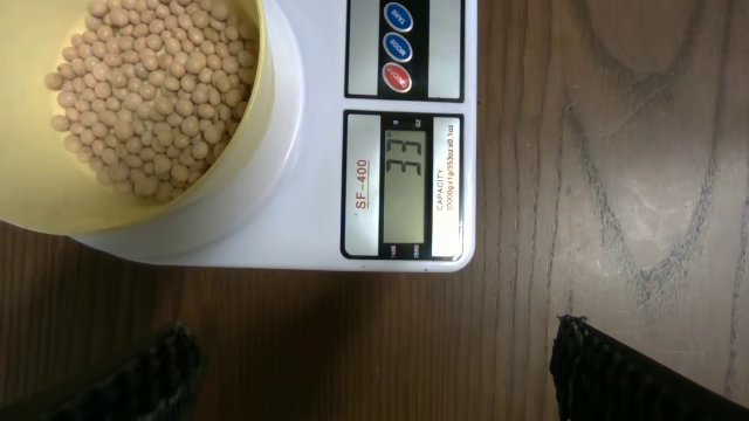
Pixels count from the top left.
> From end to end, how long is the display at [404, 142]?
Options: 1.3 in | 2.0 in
2.0 in
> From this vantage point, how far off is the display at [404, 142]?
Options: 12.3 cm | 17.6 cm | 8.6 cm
17.6 cm
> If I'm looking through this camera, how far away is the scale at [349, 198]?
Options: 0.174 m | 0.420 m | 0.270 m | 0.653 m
0.174 m
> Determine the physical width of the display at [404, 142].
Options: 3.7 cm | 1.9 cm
1.9 cm
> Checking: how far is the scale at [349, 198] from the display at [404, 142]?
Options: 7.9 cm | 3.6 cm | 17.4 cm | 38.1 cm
3.6 cm
